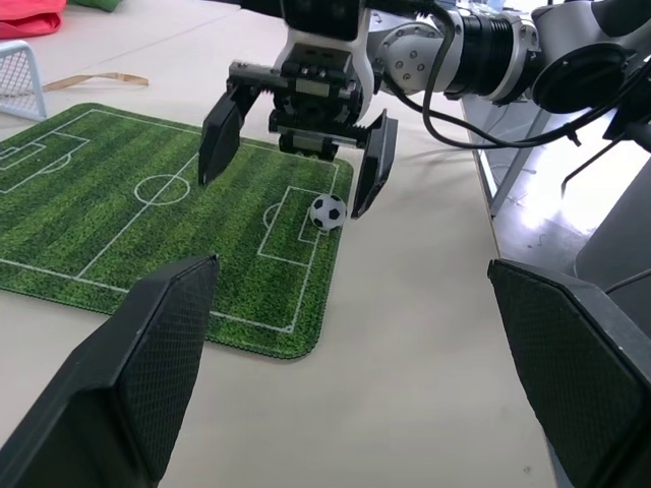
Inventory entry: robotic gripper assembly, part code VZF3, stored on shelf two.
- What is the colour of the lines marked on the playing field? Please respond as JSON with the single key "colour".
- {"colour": "white"}
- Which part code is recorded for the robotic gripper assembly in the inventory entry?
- VZF3
- Estimate the distance between the camera and the surface at <541, 327>.
- Roughly 79 mm from the viewpoint.
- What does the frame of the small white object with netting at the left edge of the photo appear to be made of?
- The frame appears to be made of plastic.
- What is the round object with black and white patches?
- It is a miniature soccer ball.
- Which is closest to the camera between the soccer ball seen at <328, 210> and the surface at <526, 385>?
- I'd say the surface at <526, 385>.
